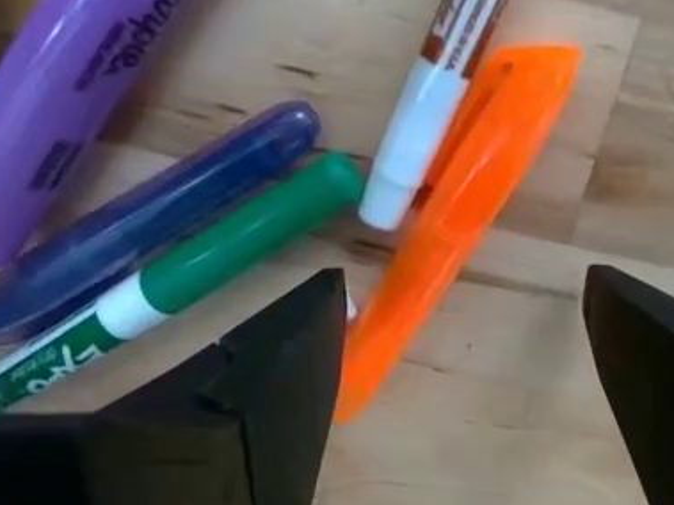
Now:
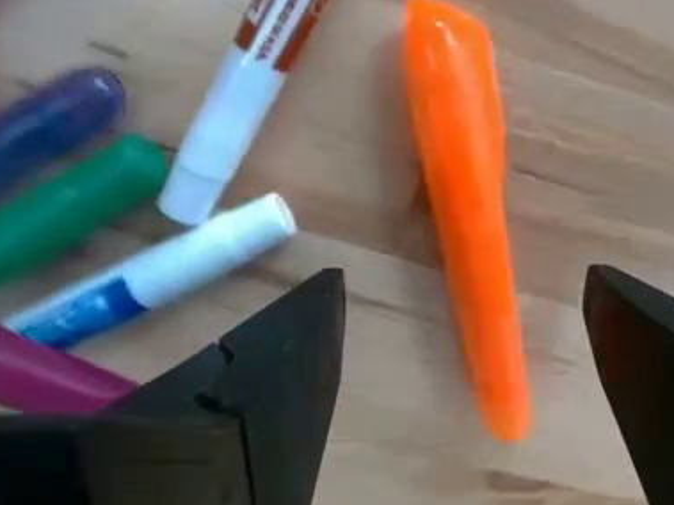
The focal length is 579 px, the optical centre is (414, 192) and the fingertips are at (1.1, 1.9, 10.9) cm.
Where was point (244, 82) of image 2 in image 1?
[434, 93]
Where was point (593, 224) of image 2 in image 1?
out of view
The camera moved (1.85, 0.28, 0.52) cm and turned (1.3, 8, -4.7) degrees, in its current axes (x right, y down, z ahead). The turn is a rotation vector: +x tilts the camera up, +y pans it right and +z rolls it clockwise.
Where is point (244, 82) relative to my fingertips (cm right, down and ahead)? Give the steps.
Same point in image 1: (434, 93)
Lens distortion: small
With the camera's turn undone = (434, 93) rotated by (-1.3, -8, 4.7) degrees = (361, 105)
Shift in x = 361 - 244 = 117 px
Pixels from centre = 361 - 414 = -53 px
Depth = (focal length · move right - pixels from centre · move ahead) / shift = (579 · 1.85 - (-53) · 0.52) / 117 = (1071.15 - (-27.56)) / 117 = 1098.71 / 117 = 9.4 cm
Right of the camera = (x - centre x) · depth / focal length = (244 - 414) · 9.4 / 579 = -2.8 cm
Down from the camera = (y - centre y) · depth / focal length = (82 - 192) · 9.4 / 579 = -1.8 cm
Offset = (right, down, depth) - fingertips = (-2.8, -1.8, 9.4) - (1.1, 1.9, 10.9) = (-3.9, -3.7, -1.5) cm
Between the fingers? no
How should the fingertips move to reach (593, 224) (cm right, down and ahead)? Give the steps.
Same point in image 1: out of view, so can't triangulate
Depth by eye ≈ 11.7 cm
Right of the camera = (x - centre x) · depth / focal length = (593 - 414) · 11.7 / 579 = 3.6 cm
Down from the camera = (y - centre y) · depth / focal length = (224 - 192) · 11.7 / 579 = 0.6 cm
Offset = (right, down, depth) - fingertips = (3.6, 0.6, 11.7) - (1.1, 1.9, 10.9) = (2.5, -1.3, 0.8) cm
Between the fingers? maybe
